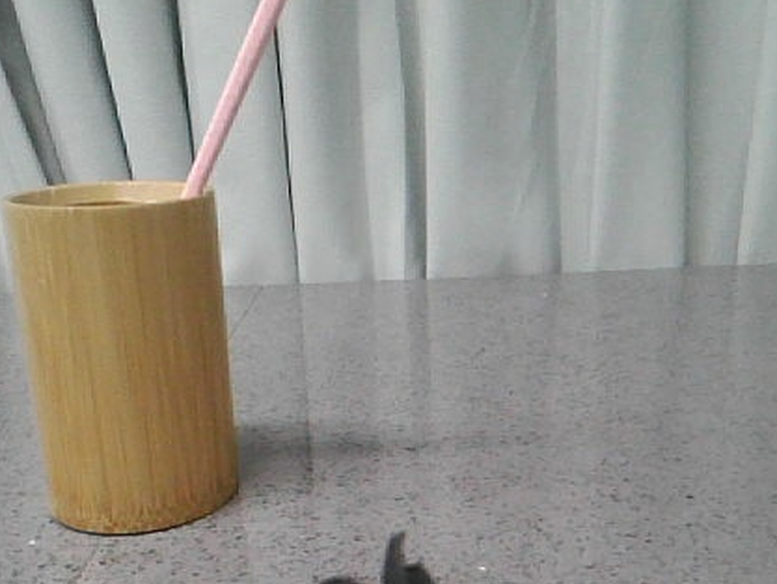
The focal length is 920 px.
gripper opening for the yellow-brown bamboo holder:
7.7 cm
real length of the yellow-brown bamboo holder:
15.0 cm
